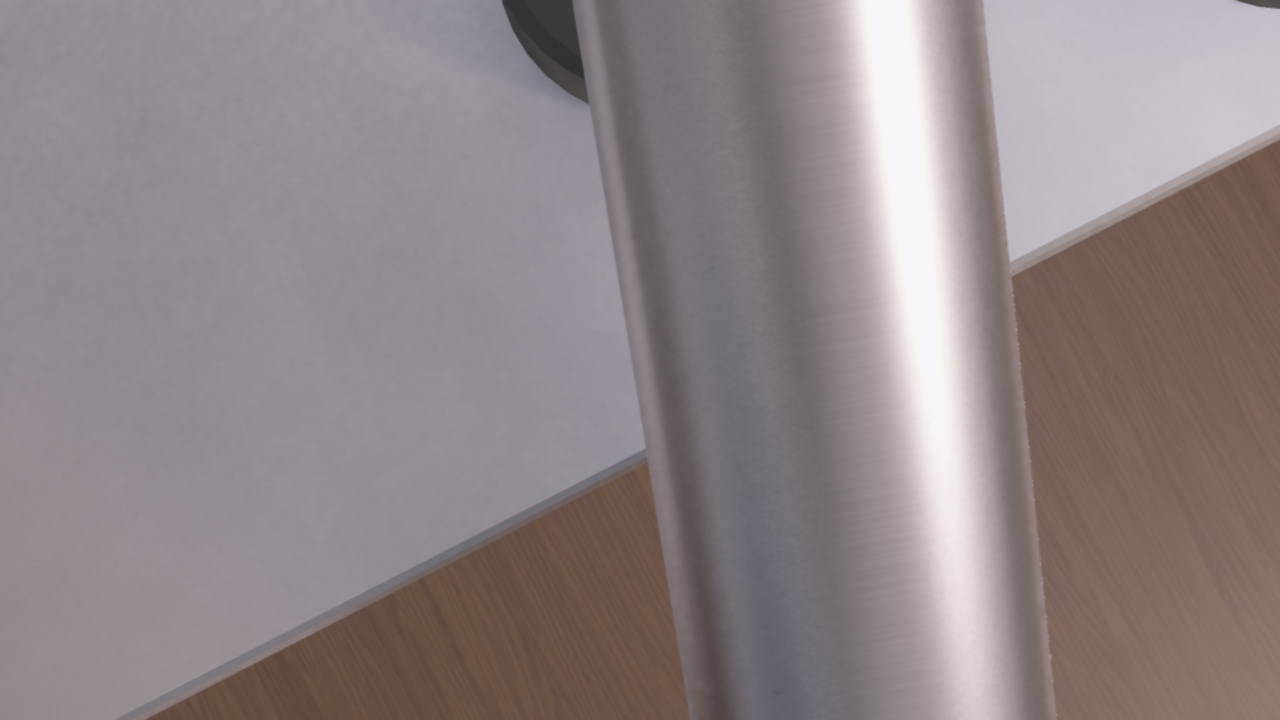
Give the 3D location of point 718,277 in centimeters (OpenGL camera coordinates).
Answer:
(1.0, 1.0, -26.6)

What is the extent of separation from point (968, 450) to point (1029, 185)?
0.324 m

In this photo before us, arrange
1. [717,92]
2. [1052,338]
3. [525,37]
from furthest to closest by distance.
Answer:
[1052,338]
[525,37]
[717,92]

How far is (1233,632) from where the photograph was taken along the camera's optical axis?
148.6 centimetres

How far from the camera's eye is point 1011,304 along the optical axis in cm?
28.1

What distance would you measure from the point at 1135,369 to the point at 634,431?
0.985 m

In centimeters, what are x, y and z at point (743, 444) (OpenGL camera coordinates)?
(1.3, -1.1, -27.4)

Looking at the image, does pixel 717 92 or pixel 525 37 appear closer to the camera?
pixel 717 92

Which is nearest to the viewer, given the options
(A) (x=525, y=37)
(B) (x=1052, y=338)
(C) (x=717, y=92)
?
(C) (x=717, y=92)

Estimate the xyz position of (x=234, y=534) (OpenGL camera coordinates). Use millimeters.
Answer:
(-107, -46, -579)

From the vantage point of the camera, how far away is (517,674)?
148.4cm

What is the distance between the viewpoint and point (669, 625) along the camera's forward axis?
148.7 centimetres

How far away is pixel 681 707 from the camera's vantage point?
1.481 meters

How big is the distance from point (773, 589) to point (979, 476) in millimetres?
30

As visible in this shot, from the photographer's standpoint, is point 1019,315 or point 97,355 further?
point 1019,315

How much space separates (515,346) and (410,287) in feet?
0.106

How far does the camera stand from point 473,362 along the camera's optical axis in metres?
0.584

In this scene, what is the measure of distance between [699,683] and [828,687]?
2.3cm

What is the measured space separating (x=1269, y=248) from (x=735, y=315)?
131.9cm

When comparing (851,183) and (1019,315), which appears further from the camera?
(1019,315)

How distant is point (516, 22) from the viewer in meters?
0.567

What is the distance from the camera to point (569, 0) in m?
0.559

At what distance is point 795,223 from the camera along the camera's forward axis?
0.261 meters
